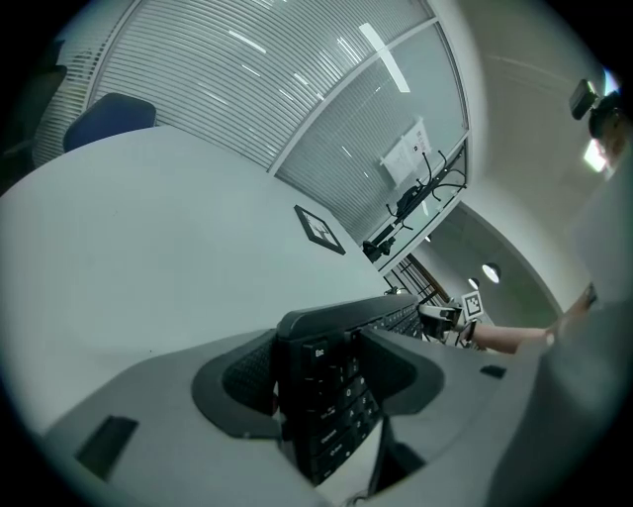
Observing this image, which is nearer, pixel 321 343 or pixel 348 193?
pixel 321 343

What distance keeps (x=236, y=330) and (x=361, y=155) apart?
3.405 feet

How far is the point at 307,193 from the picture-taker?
87.7 centimetres

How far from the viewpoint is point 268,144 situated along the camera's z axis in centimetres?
59.3

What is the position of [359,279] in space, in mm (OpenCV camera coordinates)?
(127, 71, 430)

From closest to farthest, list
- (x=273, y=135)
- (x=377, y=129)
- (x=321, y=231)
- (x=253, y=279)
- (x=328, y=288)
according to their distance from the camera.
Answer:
(x=253, y=279) → (x=328, y=288) → (x=321, y=231) → (x=273, y=135) → (x=377, y=129)

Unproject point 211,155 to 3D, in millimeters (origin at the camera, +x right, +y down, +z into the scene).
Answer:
(-358, -339, 383)

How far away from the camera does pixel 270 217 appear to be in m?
0.343

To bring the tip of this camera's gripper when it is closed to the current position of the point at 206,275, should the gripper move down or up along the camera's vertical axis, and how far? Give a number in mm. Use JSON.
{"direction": "up", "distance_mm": 32}

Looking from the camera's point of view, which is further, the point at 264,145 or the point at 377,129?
the point at 377,129

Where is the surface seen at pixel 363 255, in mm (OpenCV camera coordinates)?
(220, 0, 679)

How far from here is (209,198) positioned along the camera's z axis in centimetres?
23.3

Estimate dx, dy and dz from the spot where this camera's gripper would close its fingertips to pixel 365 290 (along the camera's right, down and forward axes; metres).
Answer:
(0.128, 0.044, 0.288)

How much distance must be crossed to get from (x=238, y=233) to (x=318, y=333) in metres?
0.203

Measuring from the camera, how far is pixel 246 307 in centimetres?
14.7

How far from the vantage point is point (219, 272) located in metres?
0.153

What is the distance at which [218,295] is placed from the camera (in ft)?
0.439

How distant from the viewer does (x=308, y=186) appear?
0.846 m

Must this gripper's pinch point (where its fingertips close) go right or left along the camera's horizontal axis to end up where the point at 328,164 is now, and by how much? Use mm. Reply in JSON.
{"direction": "right", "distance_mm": 63}

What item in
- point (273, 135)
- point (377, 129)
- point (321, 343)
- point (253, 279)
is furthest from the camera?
point (377, 129)

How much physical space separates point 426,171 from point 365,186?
679 mm

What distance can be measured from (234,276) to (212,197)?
0.189 m

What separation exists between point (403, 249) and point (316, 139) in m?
1.885

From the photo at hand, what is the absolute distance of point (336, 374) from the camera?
0.312ft

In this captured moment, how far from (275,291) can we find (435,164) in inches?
64.73

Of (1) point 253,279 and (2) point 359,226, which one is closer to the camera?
(1) point 253,279

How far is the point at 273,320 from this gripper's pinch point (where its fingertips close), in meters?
0.078
